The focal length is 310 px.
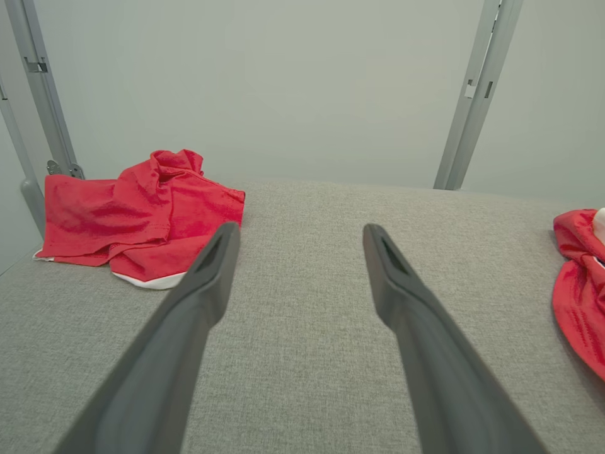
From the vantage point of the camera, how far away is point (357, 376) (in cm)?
21.3

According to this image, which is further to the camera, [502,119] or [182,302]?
[502,119]

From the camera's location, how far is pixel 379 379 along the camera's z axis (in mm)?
212

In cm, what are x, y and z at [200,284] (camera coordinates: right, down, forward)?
(-2.7, 1.5, 7.9)

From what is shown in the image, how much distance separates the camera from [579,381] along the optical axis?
0.22 meters

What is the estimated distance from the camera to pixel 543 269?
0.31 metres

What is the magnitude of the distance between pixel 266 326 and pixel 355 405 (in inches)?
3.24

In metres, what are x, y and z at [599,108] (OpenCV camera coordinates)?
(0.668, -0.267, 0.684)

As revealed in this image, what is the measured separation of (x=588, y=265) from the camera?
284 mm

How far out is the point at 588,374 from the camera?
0.22 meters

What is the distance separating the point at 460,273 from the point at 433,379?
26.7 cm

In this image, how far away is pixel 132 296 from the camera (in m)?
0.26

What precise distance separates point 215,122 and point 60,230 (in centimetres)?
50.3

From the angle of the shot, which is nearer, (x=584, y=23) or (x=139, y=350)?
(x=139, y=350)

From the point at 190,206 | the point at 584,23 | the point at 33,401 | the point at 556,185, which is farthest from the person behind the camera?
the point at 556,185

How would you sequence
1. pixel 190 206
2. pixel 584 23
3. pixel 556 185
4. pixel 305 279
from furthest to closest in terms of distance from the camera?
pixel 556 185 > pixel 584 23 > pixel 190 206 > pixel 305 279

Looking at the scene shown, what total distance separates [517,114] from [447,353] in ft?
2.75

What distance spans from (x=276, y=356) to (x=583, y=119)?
88.2cm

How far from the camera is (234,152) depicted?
778mm

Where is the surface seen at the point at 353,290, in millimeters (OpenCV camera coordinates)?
(45, 56, 275)

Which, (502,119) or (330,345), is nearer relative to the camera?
(330,345)

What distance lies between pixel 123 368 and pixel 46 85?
0.94 metres

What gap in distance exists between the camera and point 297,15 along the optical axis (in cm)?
61.6
